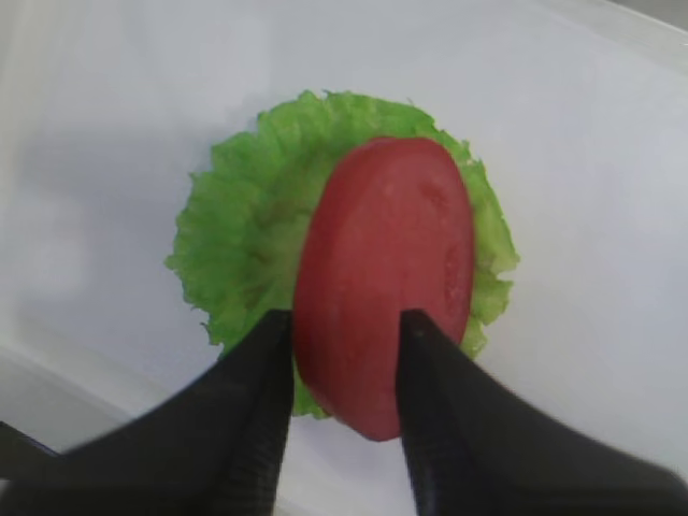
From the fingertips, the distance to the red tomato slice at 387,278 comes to 20 millimetres.
